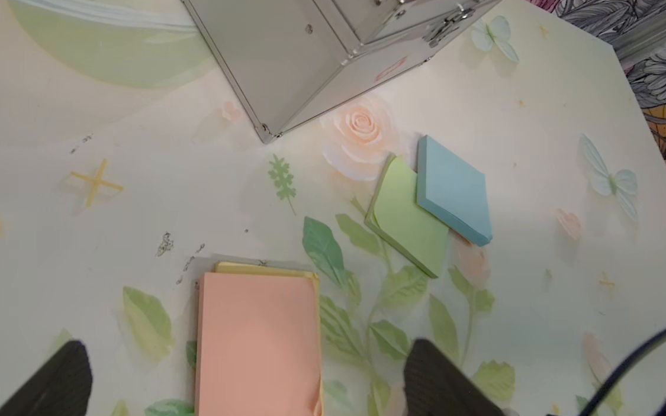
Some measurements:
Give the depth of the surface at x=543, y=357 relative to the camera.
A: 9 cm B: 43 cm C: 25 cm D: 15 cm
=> B
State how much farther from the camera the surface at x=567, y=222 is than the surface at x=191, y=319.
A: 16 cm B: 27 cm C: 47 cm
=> B
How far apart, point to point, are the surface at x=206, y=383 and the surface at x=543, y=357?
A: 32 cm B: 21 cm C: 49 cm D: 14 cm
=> A
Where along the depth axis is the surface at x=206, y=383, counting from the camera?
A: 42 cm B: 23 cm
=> B
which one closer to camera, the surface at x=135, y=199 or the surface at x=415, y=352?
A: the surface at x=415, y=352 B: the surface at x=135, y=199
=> A
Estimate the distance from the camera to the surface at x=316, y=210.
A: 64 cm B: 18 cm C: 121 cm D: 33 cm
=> D
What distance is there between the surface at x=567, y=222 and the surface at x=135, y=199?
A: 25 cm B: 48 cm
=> B
